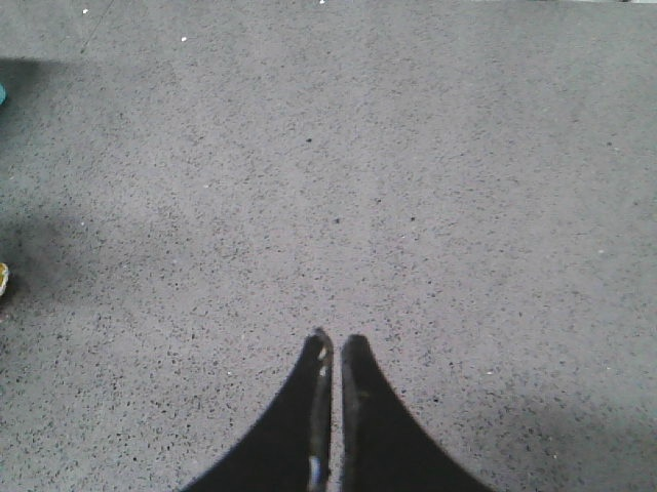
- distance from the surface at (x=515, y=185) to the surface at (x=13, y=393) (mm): 398
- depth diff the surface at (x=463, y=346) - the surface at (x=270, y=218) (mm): -69
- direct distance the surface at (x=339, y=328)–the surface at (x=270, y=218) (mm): 111
